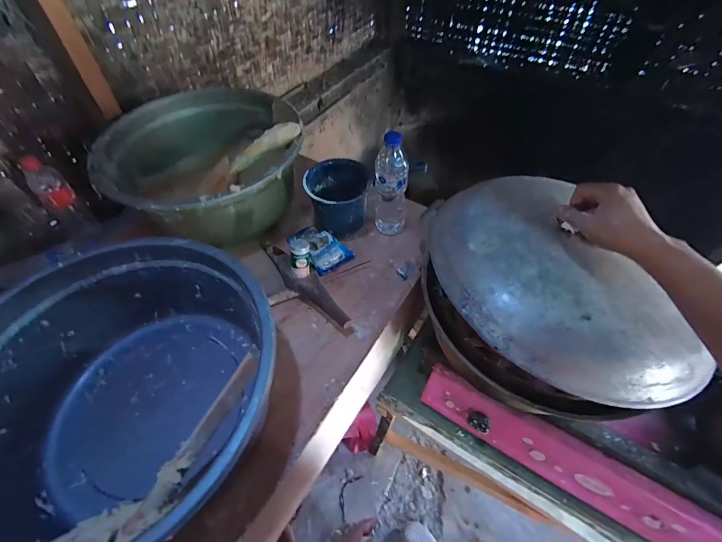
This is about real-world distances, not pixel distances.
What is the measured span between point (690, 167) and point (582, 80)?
1.906 feet

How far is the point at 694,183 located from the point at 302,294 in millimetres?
1738

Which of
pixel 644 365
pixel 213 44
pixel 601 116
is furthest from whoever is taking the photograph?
pixel 601 116

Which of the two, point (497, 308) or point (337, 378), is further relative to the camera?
point (337, 378)

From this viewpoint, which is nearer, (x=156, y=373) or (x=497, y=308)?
(x=497, y=308)

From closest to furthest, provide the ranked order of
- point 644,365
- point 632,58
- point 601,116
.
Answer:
point 644,365 < point 632,58 < point 601,116

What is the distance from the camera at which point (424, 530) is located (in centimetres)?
120.1

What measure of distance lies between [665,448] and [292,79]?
1582 mm

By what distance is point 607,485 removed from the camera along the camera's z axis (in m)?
0.654

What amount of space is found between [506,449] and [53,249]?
1.162m

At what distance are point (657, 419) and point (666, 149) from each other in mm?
1321

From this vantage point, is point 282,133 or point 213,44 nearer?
point 282,133

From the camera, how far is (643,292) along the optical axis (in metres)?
0.459

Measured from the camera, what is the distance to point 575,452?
66.8 centimetres

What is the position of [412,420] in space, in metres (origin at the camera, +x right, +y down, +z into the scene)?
(0.124, 0.360, 0.794)

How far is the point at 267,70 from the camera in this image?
1201 mm

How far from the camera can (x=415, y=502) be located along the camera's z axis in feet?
4.111

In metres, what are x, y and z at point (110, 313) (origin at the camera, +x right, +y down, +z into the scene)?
(-0.444, 0.075, 0.587)

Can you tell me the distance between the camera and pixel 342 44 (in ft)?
4.893

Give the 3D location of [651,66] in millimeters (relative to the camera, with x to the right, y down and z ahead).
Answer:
(1169, -821, 1329)

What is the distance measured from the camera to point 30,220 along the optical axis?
2.564ft

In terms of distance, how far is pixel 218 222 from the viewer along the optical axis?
0.673 m

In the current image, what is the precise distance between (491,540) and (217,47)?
6.056 ft
